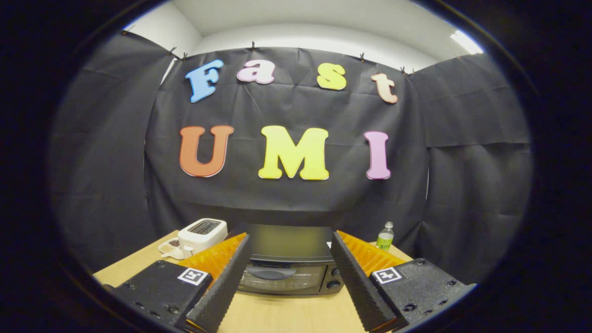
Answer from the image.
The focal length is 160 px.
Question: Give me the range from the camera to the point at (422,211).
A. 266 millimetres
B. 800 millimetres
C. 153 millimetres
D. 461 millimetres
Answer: B

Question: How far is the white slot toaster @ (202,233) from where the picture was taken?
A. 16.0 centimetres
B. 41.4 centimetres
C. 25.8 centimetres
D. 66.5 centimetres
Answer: B

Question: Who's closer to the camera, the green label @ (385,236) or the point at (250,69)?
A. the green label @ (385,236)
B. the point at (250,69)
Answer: A

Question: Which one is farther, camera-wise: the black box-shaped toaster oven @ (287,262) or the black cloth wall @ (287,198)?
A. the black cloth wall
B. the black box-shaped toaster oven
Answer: A

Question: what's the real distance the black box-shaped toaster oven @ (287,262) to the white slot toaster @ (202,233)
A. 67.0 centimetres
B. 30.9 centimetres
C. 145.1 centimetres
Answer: B

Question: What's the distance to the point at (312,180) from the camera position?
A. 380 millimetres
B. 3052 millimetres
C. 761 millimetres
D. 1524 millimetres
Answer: C

